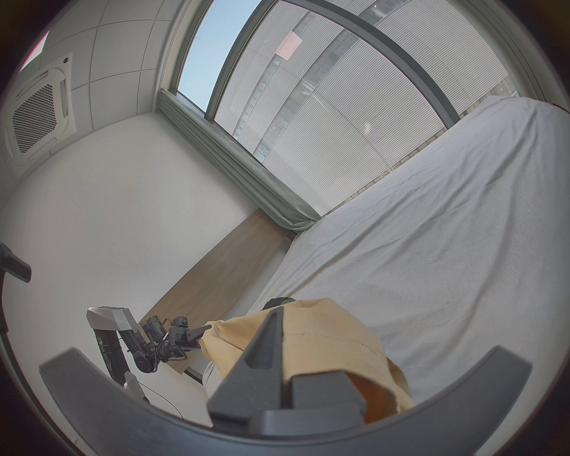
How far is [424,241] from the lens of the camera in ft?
1.09

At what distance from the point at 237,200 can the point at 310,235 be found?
2.626 feet

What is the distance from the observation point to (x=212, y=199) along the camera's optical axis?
134.5 cm

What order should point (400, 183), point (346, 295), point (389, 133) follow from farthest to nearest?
point (389, 133)
point (400, 183)
point (346, 295)

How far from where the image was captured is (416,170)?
1.976 ft

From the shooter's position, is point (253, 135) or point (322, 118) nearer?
point (322, 118)

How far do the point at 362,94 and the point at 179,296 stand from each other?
1.82 m

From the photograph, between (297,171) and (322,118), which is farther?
(297,171)

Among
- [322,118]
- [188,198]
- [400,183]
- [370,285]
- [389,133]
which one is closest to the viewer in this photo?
[370,285]

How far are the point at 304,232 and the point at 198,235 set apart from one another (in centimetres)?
92.3

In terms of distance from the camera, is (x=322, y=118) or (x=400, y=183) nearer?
(x=400, y=183)

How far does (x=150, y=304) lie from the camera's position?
714mm

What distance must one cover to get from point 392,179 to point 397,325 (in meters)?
0.83

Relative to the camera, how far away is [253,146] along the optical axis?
1398mm

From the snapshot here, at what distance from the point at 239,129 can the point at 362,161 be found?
1.20 meters

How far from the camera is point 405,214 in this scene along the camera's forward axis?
477mm

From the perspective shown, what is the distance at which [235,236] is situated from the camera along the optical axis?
1242mm

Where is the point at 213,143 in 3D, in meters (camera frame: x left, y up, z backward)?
(0.713, 0.840, -1.322)

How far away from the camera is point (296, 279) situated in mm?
813

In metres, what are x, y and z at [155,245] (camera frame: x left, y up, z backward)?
(0.933, -0.122, -0.906)

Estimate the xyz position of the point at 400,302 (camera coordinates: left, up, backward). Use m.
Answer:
(-0.265, -0.169, -0.280)

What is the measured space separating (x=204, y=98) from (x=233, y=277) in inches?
75.97

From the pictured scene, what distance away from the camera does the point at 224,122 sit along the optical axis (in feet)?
4.48
